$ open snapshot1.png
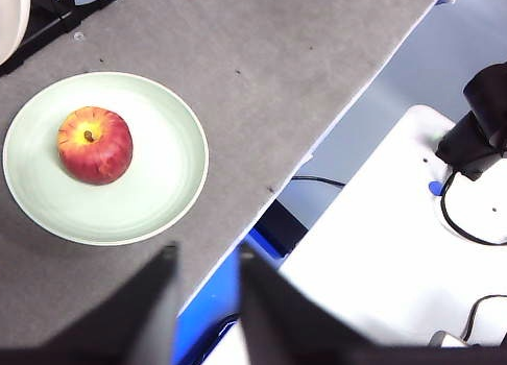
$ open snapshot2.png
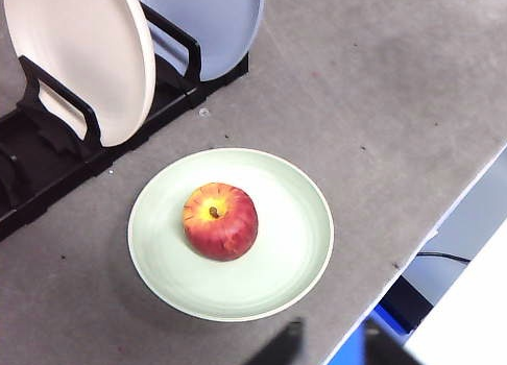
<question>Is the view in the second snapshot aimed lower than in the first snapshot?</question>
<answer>no</answer>
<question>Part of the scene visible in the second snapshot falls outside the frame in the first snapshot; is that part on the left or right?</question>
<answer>left</answer>
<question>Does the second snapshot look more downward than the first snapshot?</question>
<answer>no</answer>
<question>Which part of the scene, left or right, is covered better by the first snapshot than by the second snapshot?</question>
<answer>right</answer>
